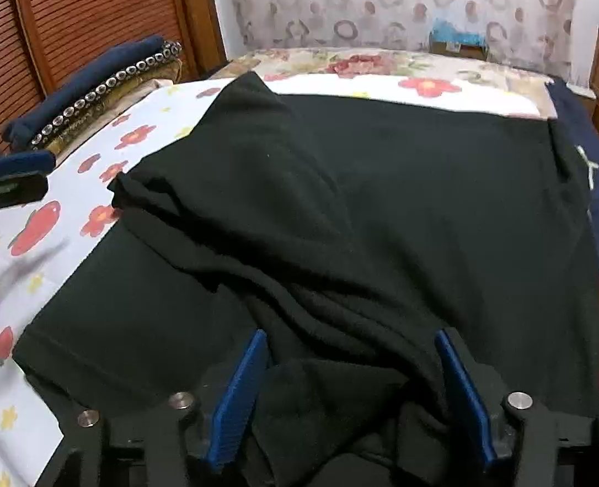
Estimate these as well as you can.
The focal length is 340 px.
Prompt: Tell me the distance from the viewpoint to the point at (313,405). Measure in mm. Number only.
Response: 115

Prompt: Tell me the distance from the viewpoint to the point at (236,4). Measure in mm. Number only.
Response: 1956

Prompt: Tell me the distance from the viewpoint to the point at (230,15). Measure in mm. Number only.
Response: 2030

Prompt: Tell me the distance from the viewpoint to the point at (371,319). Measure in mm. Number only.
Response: 128

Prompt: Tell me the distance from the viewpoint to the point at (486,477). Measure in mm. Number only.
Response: 54

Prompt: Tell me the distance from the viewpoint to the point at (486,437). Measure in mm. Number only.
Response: 59

